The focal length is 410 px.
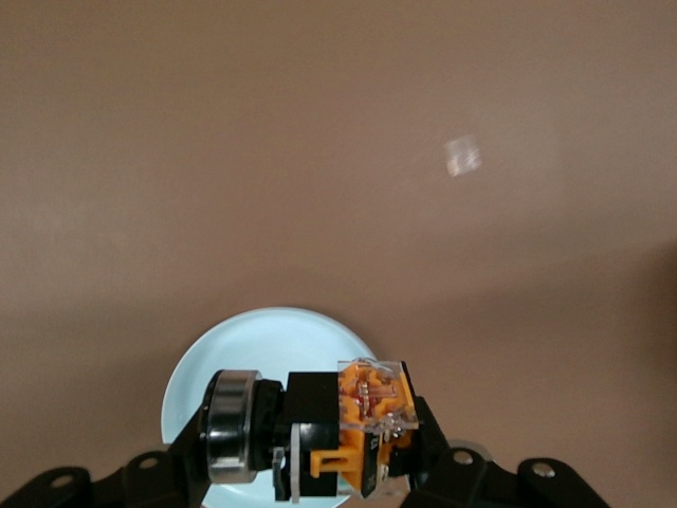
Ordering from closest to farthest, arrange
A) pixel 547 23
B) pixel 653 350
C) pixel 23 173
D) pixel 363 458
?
pixel 363 458, pixel 23 173, pixel 547 23, pixel 653 350

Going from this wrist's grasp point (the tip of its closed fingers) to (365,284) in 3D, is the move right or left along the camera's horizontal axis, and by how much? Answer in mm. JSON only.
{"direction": "right", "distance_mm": 31}

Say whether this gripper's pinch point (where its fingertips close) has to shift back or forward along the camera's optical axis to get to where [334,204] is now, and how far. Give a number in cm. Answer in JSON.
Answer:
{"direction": "forward", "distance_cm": 18.4}

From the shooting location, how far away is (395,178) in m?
0.352

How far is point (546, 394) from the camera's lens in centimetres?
37.8

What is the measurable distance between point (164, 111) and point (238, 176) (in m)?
0.078

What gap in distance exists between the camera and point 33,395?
33.3cm

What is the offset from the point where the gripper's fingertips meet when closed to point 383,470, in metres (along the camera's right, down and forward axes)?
(0.023, 0.003, -0.039)

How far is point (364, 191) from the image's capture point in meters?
0.350

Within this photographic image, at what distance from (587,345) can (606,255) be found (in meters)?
0.085

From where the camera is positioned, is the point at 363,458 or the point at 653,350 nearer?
the point at 363,458

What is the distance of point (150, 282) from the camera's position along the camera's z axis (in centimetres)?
33.7

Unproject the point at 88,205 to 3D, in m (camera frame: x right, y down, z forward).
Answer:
(-0.205, -0.043, 0.328)

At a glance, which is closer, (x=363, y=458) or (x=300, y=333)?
(x=363, y=458)

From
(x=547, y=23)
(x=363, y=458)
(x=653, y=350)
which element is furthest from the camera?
(x=653, y=350)

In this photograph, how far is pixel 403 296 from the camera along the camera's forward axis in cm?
35.9

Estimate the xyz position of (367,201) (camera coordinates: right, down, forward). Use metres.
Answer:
(0.022, -0.049, 0.351)

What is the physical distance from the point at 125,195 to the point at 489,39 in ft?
1.096

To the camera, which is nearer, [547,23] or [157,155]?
[157,155]

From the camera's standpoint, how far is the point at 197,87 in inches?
13.03

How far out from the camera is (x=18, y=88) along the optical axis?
318 millimetres

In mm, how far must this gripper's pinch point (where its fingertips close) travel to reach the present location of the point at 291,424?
48

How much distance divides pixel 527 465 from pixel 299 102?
310 mm

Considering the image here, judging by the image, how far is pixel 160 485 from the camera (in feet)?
0.325

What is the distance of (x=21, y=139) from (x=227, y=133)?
0.524ft

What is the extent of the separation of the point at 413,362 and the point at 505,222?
149 mm

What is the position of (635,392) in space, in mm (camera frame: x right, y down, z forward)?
(280, 127, 387)
